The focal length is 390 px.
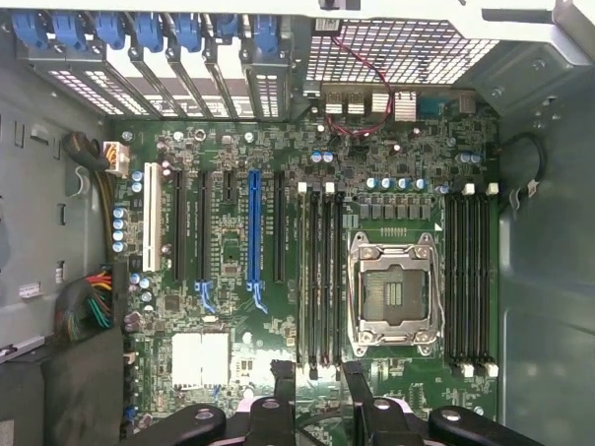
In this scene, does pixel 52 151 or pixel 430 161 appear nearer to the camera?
pixel 52 151

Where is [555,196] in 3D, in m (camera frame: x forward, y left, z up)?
(0.262, -0.177, 0.018)

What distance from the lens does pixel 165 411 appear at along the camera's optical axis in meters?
0.31

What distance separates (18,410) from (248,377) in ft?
0.54

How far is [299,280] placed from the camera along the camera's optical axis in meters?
0.32

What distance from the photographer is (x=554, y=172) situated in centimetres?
26.3

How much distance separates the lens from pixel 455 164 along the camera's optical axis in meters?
0.33

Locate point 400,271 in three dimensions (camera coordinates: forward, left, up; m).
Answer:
(0.321, -0.086, -0.040)

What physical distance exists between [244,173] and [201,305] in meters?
0.11

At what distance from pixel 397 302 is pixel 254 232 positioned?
0.431ft

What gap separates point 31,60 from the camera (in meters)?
0.21

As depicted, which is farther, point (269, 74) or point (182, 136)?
point (182, 136)

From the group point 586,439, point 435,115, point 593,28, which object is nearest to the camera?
point 593,28

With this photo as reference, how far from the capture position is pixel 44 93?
0.783ft

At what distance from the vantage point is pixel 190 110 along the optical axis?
0.993 ft

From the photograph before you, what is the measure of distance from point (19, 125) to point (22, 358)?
0.421 ft

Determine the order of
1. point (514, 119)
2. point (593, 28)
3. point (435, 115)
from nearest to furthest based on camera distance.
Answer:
1. point (593, 28)
2. point (514, 119)
3. point (435, 115)

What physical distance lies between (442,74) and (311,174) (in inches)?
4.84

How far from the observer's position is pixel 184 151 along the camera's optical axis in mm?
322

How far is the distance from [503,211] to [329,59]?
19.4 centimetres

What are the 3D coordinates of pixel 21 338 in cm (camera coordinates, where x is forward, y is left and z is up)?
(21.7, 15.6, -6.5)

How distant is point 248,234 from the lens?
0.31 m

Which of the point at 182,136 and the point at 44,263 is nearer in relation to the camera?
the point at 44,263
